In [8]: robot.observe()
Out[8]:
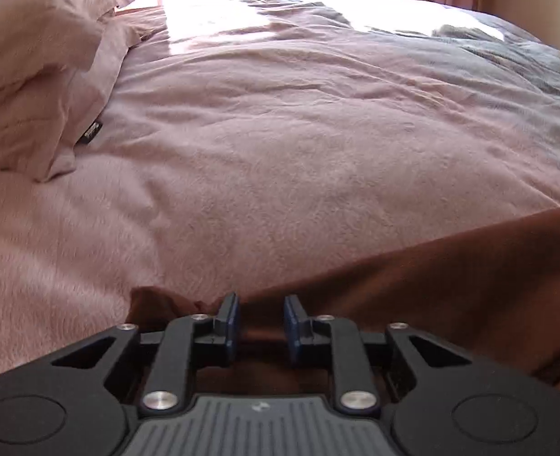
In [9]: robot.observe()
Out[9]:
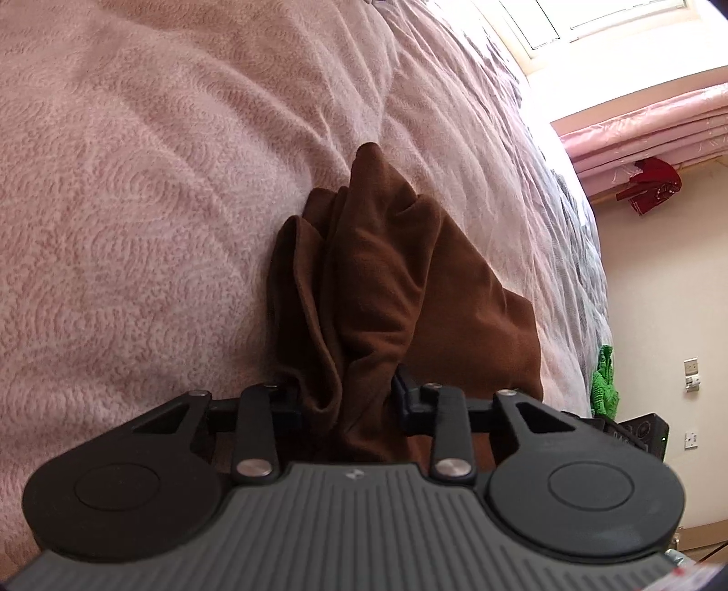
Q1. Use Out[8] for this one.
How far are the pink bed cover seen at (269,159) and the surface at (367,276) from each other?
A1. Best guess: 4.6 inches.

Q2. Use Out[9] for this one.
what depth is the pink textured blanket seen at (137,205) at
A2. 3.8 inches from the camera.

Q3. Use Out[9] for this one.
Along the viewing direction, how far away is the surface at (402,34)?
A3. It's 13.3 inches away.

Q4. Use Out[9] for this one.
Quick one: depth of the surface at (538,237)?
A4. Roughly 19.8 inches from the viewpoint.

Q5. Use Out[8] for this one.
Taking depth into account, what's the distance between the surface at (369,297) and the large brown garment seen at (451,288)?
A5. About 1.8 inches apart.

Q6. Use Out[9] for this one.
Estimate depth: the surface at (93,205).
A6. 3.3 inches, roughly.

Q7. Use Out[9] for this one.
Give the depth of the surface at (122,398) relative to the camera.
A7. Approximately 3.2 inches.

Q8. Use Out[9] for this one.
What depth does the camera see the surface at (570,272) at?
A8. About 24.3 inches.

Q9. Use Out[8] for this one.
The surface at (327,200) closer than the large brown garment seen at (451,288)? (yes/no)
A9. No

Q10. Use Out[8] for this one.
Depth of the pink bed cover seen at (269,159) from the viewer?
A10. The depth is 9.5 inches.

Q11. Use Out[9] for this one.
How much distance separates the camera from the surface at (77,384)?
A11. About 2.8 inches from the camera.

